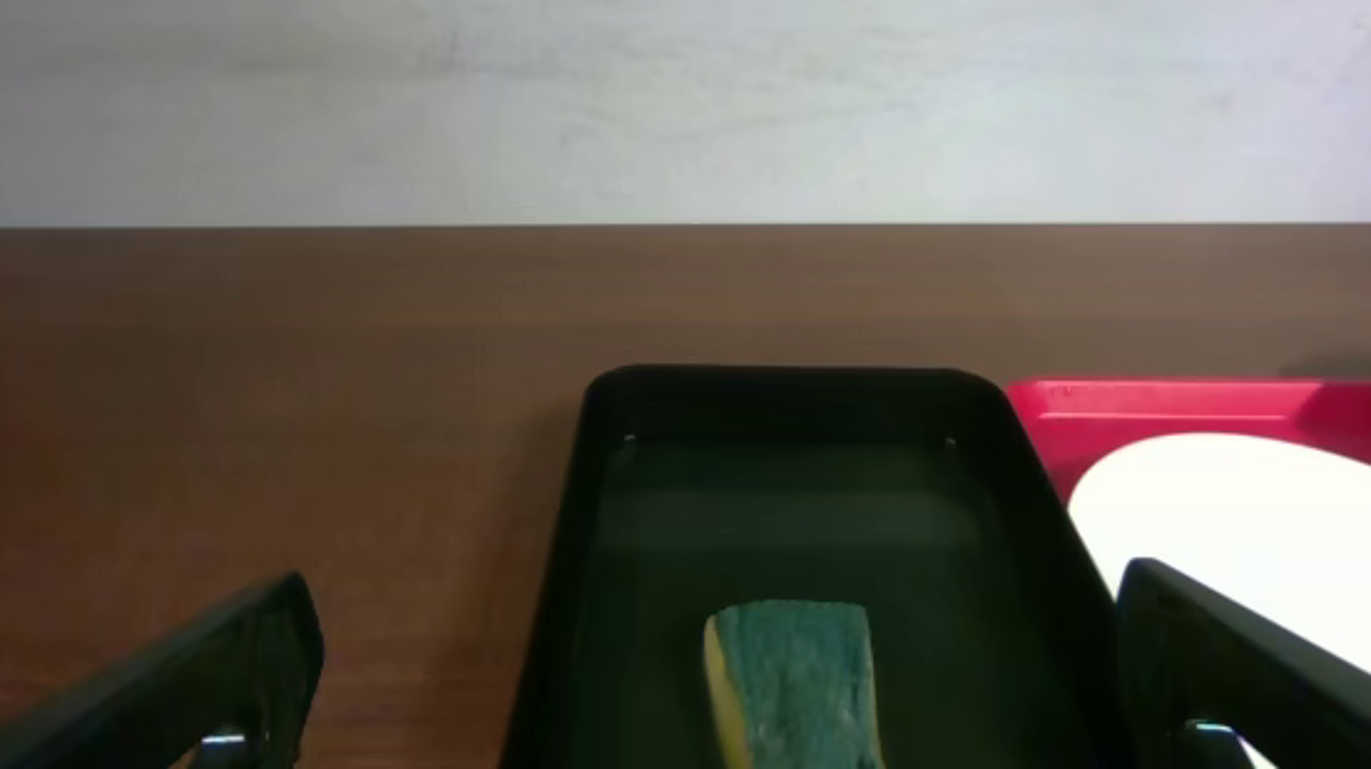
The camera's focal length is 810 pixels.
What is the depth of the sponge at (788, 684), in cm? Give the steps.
True size ≈ 5.1 cm
Endpoints: (710, 684), (872, 684)
Size in pixels = 872 − 710 = 162 px
Depth = focal length × true size / size in pixels = 810 × 5.1 / 162 = 25.5 cm
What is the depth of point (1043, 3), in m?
0.554
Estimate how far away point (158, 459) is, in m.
0.376
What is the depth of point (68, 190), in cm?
58.2
